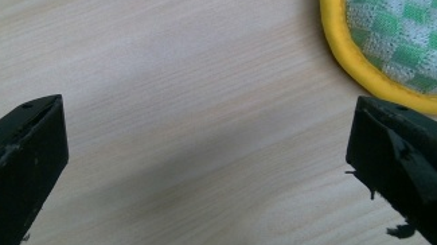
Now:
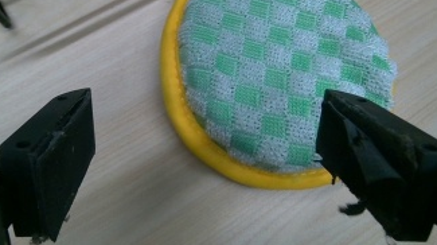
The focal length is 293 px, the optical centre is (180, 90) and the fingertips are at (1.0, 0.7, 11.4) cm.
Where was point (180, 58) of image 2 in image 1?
out of view
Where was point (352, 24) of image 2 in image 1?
out of view
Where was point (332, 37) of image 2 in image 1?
out of view
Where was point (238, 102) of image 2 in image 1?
[405, 17]
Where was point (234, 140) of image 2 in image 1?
[398, 51]
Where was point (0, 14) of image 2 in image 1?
out of view
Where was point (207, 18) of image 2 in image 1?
out of view
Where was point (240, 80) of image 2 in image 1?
out of view
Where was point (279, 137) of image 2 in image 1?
out of view
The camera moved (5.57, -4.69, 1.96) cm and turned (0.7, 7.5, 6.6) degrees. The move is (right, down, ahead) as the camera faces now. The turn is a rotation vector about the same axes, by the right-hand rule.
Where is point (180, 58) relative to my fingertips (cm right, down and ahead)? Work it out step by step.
Match in image 1: out of view, so can't triangulate
Depth: about 13.6 cm
Right of the camera = (x - centre x) * depth / focal length = (180 - 180) * 13.6 / 293 = 0.0 cm
Down from the camera = (y - centre y) * depth / focal length = (58 - 90) * 13.6 / 293 = -1.5 cm
From the fingertips = (right, down, depth) - fingertips = (0.0, -1.5, 13.6) - (1.0, 0.7, 11.4) = (-1.0, -2.2, 2.2) cm
Between the fingers? no
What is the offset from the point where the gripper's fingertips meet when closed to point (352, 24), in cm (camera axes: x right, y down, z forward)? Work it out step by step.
Match in image 1: out of view, so can't triangulate
Depth: about 14.3 cm
Right of the camera = (x - centre x) * depth / focal length = (352 - 180) * 14.3 / 293 = 8.4 cm
Down from the camera = (y - centre y) * depth / focal length = (24 - 90) * 14.3 / 293 = -3.2 cm
From the fingertips = (right, down, depth) - fingertips = (8.4, -3.2, 14.3) - (1.0, 0.7, 11.4) = (7.4, -3.9, 2.9) cm
Between the fingers? no
